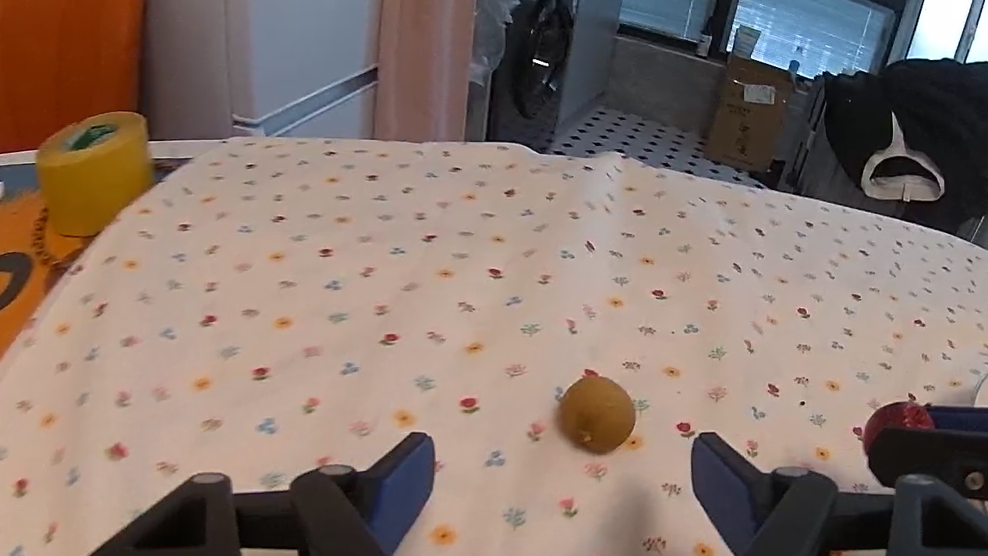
(1) A shout from the camera bounces off each object. Which of the yellow tape roll or the red fruit seen at (907, 416) sends its echo back slower?
Solution: the yellow tape roll
(2) A box must be placed so both the yellow tape roll and the red fruit seen at (907, 416) are to its right in the image. Which one should it sit just beside, the red fruit seen at (907, 416) or the yellow tape roll?
Solution: the yellow tape roll
(3) Of the yellow tape roll and the red fruit seen at (907, 416), how many sit further left in the photo than the red fruit seen at (907, 416): one or none?
Solution: one
